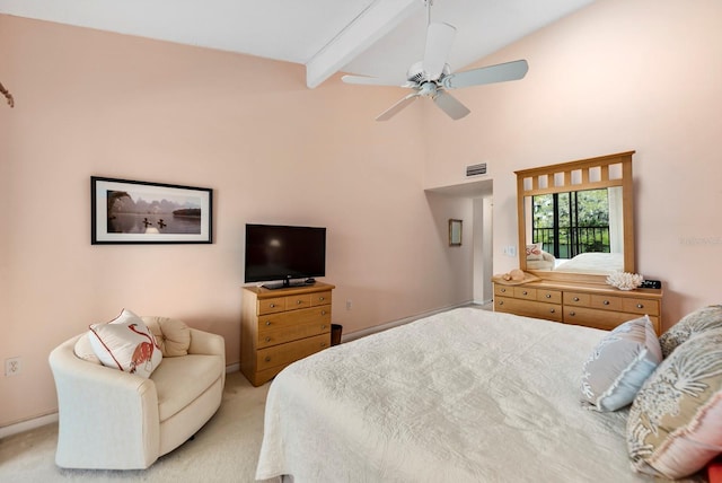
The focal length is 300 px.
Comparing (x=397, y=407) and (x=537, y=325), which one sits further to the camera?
(x=537, y=325)

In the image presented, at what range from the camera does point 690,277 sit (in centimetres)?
250

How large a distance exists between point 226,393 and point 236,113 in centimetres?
259

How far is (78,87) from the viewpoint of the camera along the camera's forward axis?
7.36 feet

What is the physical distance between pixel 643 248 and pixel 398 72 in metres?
3.20

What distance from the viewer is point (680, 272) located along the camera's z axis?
100 inches

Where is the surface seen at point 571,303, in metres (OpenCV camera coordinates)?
(1.95, 0.57, 2.78)

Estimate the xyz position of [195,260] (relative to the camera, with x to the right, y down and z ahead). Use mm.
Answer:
(-1516, 171, 2750)

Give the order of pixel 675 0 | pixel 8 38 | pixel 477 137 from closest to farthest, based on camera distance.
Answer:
pixel 8 38 → pixel 675 0 → pixel 477 137

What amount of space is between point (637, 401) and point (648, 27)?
343cm

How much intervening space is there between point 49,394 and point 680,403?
345 cm

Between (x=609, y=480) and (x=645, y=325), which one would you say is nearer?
(x=609, y=480)

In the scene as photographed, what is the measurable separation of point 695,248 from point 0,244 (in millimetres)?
5199

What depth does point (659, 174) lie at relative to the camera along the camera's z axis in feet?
8.70

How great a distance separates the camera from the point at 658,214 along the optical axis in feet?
8.72

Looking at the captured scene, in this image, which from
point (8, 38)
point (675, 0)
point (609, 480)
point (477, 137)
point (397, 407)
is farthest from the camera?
point (477, 137)

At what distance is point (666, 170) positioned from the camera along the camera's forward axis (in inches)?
103

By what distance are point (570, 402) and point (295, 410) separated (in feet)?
3.60

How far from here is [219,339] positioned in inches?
93.2

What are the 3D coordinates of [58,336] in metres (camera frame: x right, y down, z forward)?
(-2.20, 0.69, 2.18)

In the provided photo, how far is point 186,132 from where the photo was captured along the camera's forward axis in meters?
2.69

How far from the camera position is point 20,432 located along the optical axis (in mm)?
2039

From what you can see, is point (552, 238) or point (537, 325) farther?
point (552, 238)
